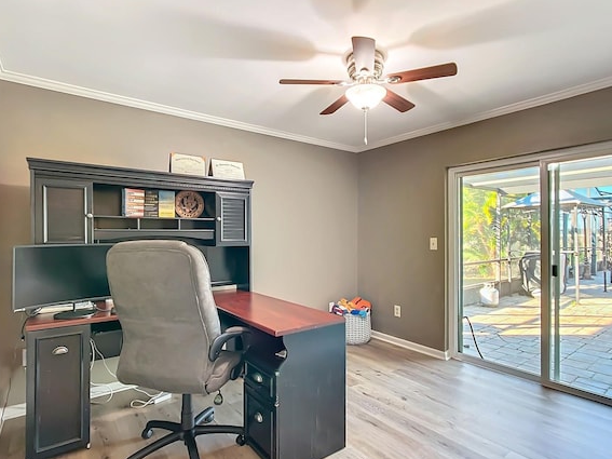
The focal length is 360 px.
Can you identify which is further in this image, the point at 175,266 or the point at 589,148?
the point at 589,148

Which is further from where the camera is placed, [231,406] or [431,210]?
[431,210]

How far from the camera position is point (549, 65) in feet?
7.52

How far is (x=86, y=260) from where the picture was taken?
2.54 m

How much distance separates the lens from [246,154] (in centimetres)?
365

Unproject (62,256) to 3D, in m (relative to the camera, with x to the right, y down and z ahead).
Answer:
(-1.61, 0.18, 2.41)

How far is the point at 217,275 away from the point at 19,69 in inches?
79.6

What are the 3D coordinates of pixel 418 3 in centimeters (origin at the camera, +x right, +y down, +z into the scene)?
(55, -110, 172)

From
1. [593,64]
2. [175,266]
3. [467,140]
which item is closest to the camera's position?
[175,266]

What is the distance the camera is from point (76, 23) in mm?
1928

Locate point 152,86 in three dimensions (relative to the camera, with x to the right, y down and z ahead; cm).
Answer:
(-114, -107, 272)

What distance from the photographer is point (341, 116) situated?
10.9 feet

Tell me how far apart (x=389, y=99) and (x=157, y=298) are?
1808mm

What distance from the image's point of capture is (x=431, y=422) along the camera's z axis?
2375 mm

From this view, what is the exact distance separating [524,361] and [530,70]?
2399 millimetres

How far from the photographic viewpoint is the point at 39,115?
265 cm

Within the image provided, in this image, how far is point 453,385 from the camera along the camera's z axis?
9.69 feet

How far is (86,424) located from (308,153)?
3.13 metres

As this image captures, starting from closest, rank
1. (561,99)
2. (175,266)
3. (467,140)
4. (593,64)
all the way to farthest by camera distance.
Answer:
1. (175,266)
2. (593,64)
3. (561,99)
4. (467,140)

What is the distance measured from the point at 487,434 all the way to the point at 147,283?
2234mm

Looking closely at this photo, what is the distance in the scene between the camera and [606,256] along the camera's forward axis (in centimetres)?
269

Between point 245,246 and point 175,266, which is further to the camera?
point 245,246

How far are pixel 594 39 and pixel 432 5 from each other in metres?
1.07
